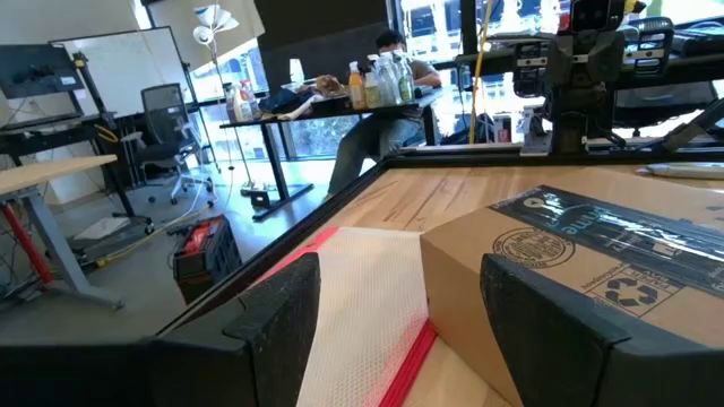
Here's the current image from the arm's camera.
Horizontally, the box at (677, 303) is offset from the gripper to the right.
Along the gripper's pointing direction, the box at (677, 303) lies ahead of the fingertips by 6 cm.
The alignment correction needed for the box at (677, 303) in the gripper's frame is 15 cm to the right and 6 cm down.
